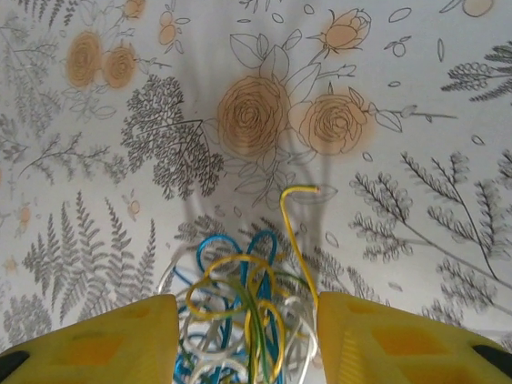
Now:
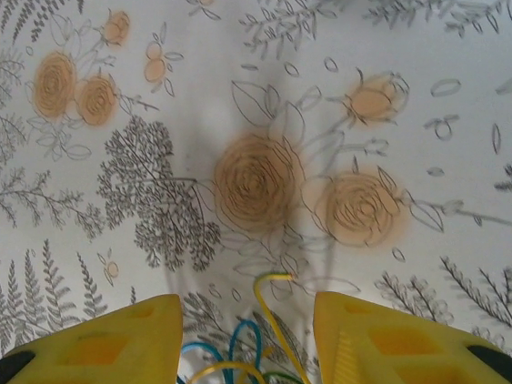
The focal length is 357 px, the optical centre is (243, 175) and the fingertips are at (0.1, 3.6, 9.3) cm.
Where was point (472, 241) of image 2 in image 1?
[425, 136]
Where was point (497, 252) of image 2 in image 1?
[445, 142]
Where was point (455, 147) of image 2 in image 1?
[408, 62]
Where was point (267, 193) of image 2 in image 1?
[261, 122]
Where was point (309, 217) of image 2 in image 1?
[295, 137]
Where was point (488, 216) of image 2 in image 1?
[437, 113]
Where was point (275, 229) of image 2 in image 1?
[267, 151]
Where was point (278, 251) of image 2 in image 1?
[270, 169]
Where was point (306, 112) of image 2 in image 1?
[290, 51]
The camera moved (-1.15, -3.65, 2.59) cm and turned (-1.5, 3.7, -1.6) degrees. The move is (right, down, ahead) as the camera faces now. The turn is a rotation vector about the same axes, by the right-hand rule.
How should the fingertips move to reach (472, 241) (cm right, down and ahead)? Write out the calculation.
In image 1: (425, 136)
Lens distortion: small
Corrected for the turn = (425, 136) rotated by (1.5, -3.7, 1.6) degrees = (398, 132)
Shift in y = 132 − 241 = -109 px
Pixels from centre = 132 − 175 = -43 px
Depth = (focal length × move down − pixels from centre × move ahead) / shift = (357 × (-3.65) − (-43) × 2.59) / (-109) = (-1303.05 − (-111.37)) / (-109) = -1191.68 / (-109) = 10.9 cm
Right of the camera = (x − centre x) × depth / focal length = (472 − 243) × 10.9 / 357 = 7.0 cm
Down from the camera = (y − centre y) × depth / focal length = (241 − 175) × 10.9 / 357 = 2.0 cm
From the fingertips = (right, down, depth) − fingertips = (7.0, 2.0, 10.9) − (0.1, 3.6, 9.3) = (6.9, -1.6, 1.6) cm
Between the fingers? no
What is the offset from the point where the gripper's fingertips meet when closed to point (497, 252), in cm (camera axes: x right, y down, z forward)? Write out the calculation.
In image 1: (445, 142)
Lens distortion: small
Corrected for the turn = (445, 142) rotated by (1.5, -3.7, 1.6) degrees = (417, 139)
Shift in y = 139 − 252 = -113 px
Pixels from centre = 139 − 175 = -36 px
Depth = (focal length × move down − pixels from centre × move ahead) / shift = (357 × (-3.65) − (-36) × 2.59) / (-113) = (-1303.05 − (-93.24)) / (-113) = -1209.81 / (-113) = 10.7 cm
Right of the camera ≈ 7.8 cm
Down from the camera ≈ 2.4 cm
From the fingertips = (right, down, depth) − fingertips = (7.8, 2.4, 10.7) − (0.1, 3.6, 9.3) = (7.7, -1.2, 1.4) cm
Between the fingers? no
